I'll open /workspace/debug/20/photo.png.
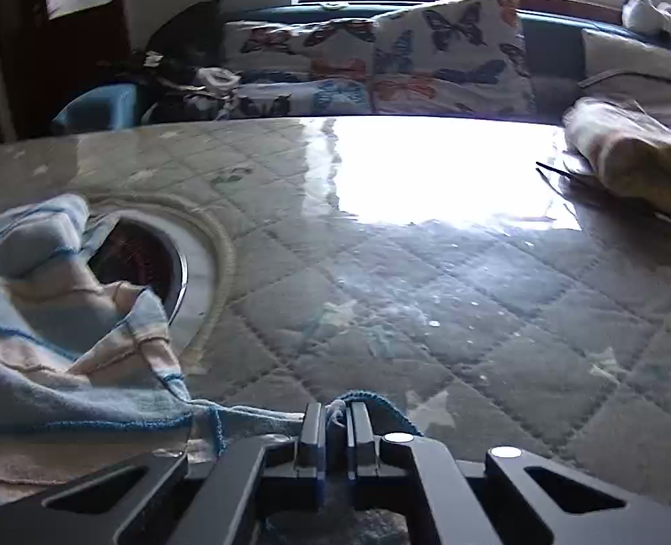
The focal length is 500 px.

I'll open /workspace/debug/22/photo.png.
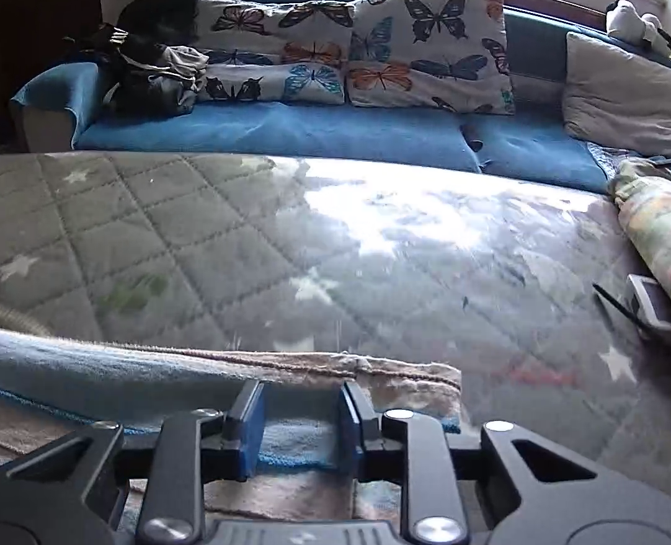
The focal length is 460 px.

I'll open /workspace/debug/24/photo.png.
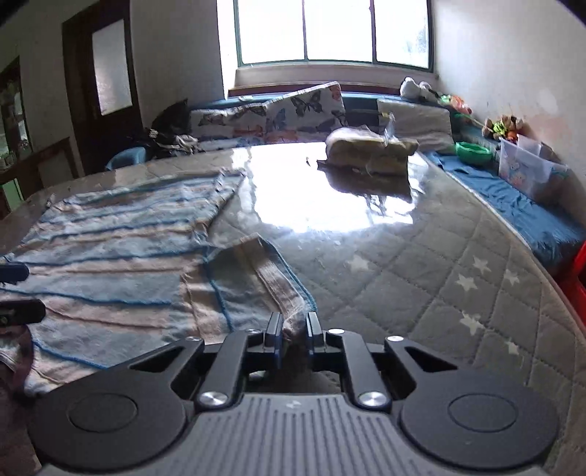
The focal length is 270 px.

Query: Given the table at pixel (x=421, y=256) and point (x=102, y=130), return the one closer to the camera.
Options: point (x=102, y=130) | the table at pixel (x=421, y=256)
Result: the table at pixel (x=421, y=256)
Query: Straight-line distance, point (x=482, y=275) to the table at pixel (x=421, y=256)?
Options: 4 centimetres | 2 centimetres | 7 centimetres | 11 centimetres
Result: 7 centimetres
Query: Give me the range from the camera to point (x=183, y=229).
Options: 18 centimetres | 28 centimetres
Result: 28 centimetres
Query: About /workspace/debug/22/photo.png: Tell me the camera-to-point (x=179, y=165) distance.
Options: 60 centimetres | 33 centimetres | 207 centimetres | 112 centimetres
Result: 33 centimetres
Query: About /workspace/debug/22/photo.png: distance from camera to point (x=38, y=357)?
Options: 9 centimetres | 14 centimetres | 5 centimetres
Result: 14 centimetres
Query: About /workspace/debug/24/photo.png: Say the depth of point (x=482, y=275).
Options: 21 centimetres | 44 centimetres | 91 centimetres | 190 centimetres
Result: 21 centimetres
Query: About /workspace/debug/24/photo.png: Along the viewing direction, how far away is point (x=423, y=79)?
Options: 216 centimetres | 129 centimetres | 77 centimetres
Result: 216 centimetres
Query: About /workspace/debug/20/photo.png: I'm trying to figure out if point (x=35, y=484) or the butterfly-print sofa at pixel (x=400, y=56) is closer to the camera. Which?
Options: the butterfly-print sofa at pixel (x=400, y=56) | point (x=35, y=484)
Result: point (x=35, y=484)
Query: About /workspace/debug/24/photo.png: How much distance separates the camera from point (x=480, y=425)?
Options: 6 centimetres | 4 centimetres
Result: 4 centimetres
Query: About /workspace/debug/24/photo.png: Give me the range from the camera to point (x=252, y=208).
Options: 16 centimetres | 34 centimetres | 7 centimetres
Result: 34 centimetres
